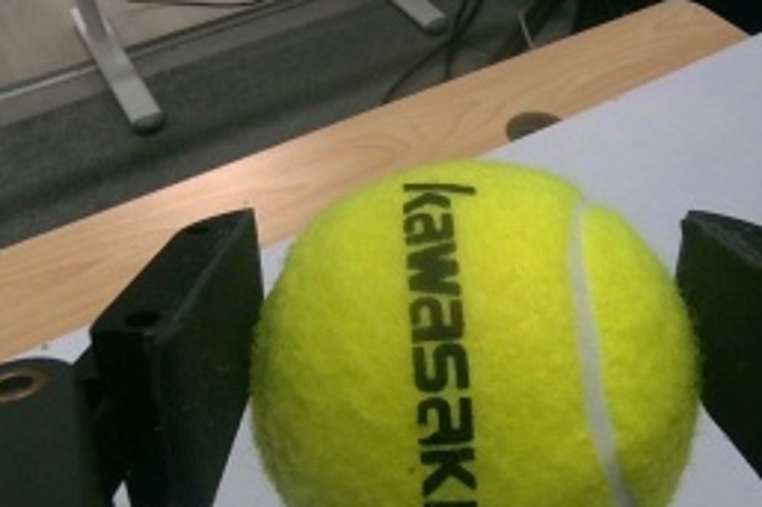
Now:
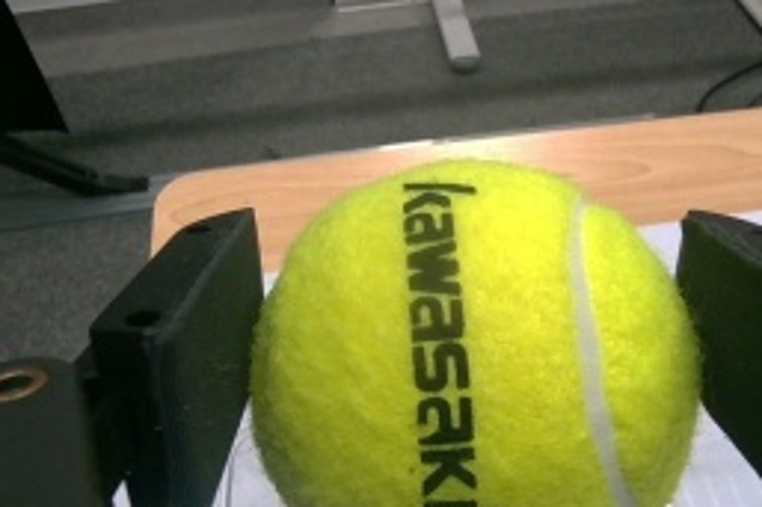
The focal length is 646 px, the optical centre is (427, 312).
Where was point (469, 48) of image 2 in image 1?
[149, 107]
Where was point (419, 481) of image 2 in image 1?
moved
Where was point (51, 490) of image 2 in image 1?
on the gripper
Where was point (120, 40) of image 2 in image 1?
out of view
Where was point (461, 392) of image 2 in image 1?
moved
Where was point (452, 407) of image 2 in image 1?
moved
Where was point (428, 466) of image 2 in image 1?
moved
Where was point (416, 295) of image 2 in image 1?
moved
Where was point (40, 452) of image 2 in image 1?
on the gripper
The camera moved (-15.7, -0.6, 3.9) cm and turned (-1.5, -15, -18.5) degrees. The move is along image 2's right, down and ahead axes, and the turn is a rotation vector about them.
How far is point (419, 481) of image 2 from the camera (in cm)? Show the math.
In image 1: it moved, so can't triangulate
Estimated depth: about 6.5 cm
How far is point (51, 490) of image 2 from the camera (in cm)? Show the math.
In image 1: it moves with the camera, so can't triangulate
Estimated depth: about 5.8 cm
